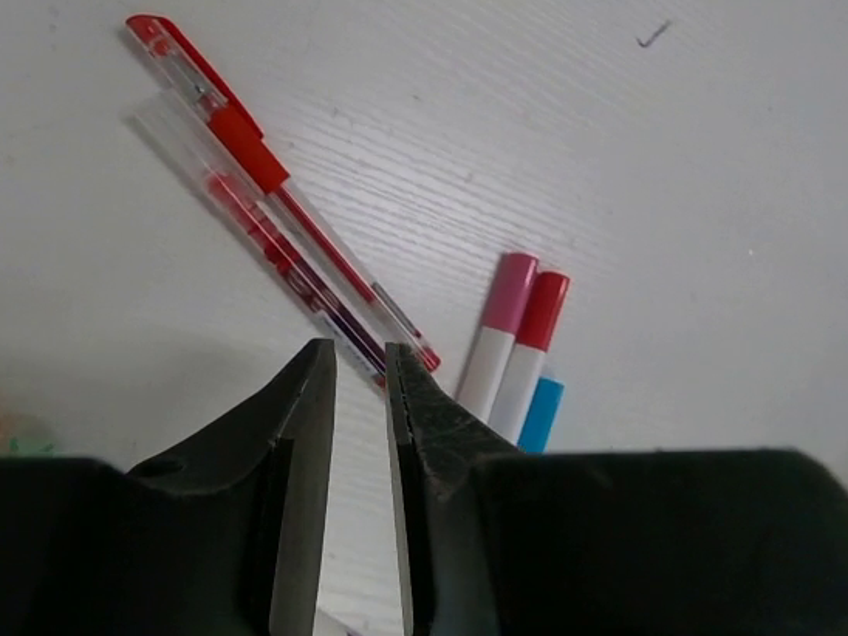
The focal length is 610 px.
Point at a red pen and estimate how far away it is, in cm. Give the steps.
Pixel: (189, 76)
Endpoints: (141, 16), (434, 367)
Span in pixels = √((434 - 141)² + (367 - 16)²) = 457 px
True span ≈ 14.9 cm
Depth = focal length × true span / span in pixels = 610 × 14.9 / 457 = 19.9 cm
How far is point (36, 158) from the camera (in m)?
0.179
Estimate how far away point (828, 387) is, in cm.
29.0
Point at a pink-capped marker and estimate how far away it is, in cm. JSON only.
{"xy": [517, 266], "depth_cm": 22.4}
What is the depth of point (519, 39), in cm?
23.0
